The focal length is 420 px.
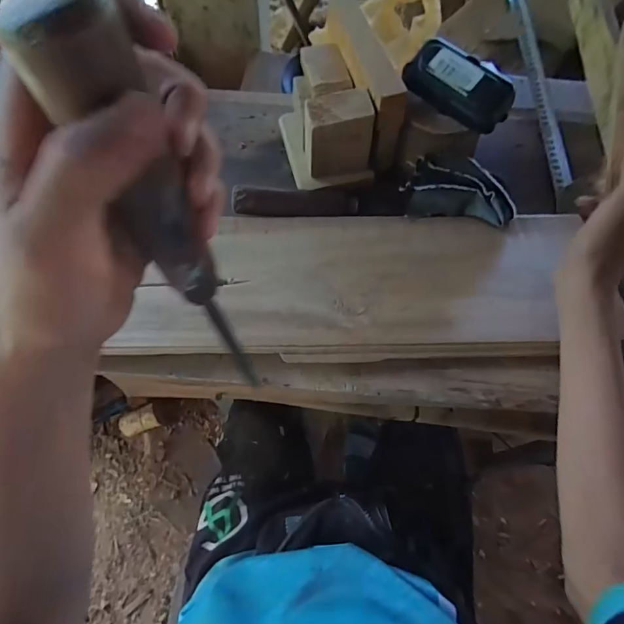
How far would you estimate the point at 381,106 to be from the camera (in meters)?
0.402

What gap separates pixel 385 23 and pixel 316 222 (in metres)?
0.284

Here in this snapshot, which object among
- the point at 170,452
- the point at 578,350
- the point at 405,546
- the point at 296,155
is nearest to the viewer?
the point at 578,350

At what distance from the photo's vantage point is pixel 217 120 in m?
0.513

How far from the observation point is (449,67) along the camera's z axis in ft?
1.313

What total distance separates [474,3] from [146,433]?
1737 millimetres

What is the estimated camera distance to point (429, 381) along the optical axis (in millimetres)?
371

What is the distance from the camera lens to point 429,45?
1.366 feet

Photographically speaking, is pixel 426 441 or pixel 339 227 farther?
pixel 426 441

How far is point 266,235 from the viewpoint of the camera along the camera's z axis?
0.420 meters

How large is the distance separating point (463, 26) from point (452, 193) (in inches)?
55.26

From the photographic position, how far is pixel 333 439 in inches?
42.23

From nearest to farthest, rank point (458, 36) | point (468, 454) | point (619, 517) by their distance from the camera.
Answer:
point (619, 517) → point (468, 454) → point (458, 36)

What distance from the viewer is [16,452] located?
0.175 meters

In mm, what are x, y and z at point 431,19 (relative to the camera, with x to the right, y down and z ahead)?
(165, -404, 582)

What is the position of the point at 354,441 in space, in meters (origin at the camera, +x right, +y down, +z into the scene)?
(0.104, 0.314, 1.023)

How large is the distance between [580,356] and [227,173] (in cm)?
38.5

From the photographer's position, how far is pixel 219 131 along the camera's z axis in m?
0.510

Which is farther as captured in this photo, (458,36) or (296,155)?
(458,36)

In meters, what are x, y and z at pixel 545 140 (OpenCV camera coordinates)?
(0.281, -0.207, 0.506)

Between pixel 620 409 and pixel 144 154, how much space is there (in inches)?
13.03

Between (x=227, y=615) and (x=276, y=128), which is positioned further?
(x=276, y=128)

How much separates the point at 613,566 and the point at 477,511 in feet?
2.655
